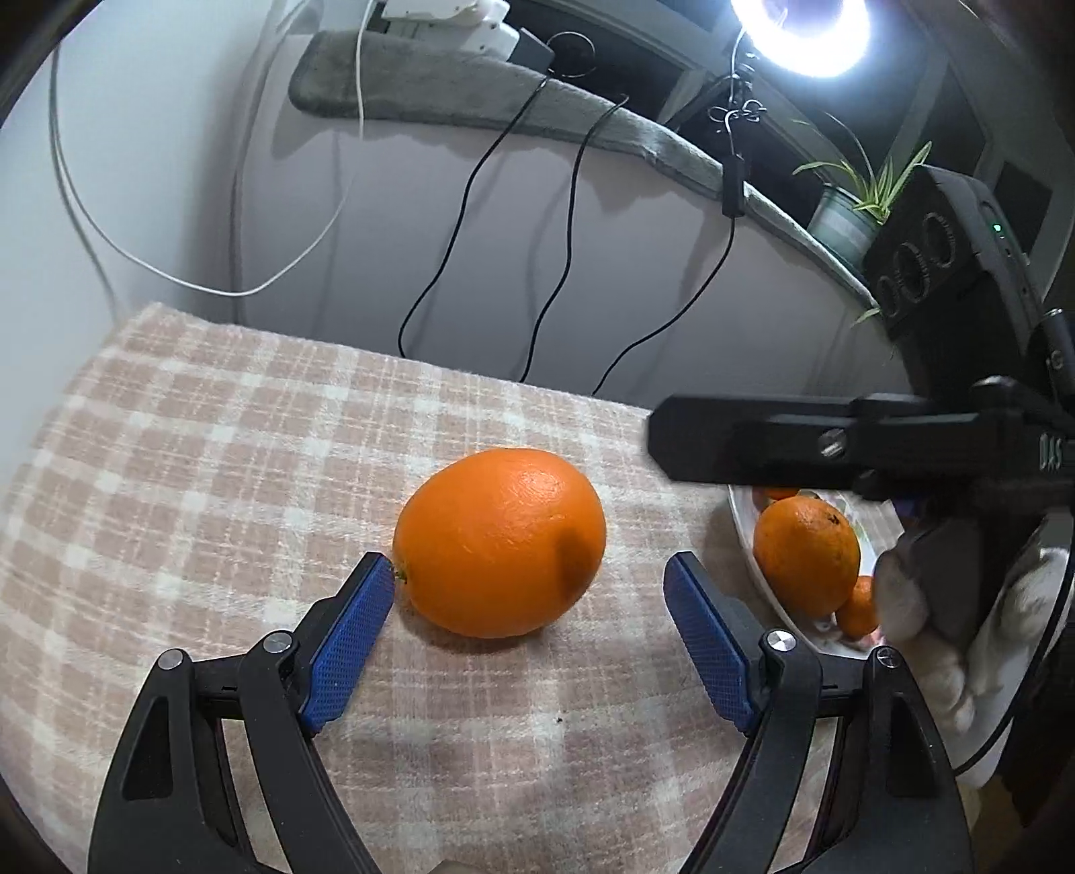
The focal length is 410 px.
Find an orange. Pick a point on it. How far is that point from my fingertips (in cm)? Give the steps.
Where the fingertips would meet: at (529, 554), depth ≈ 13.1 cm
Orange: at (498, 544), depth ≈ 11.3 cm
Forward = object depth - fingertip depth = 11.3 - 13.1 = -1.8 cm
Right of the fingertips ≈ -0.9 cm
Down from the fingertips ≈ -0.7 cm
Straight-line distance = sqrt(forward^2 + right^2 + down^2) = sqrt((-1.8)^2 + (-0.9)^2 + (-0.7)^2) = 2.1 cm
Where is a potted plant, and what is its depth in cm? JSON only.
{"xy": [845, 222], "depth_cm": 41.7}
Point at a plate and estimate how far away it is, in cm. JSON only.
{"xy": [826, 639], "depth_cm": 18.2}
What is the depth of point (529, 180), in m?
0.32
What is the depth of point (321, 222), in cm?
31.0
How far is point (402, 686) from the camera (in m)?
0.12
